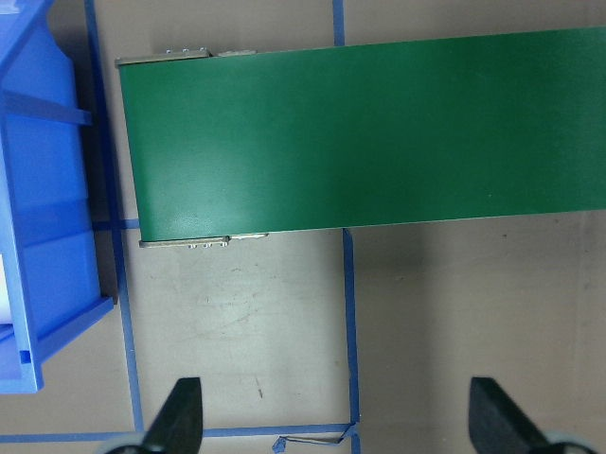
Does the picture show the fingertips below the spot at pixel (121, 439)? No.
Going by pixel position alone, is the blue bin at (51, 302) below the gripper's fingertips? No.
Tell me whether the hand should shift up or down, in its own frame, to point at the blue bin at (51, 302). Down.
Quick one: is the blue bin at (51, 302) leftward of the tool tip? Yes.
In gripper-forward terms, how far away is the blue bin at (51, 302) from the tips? 210 mm.
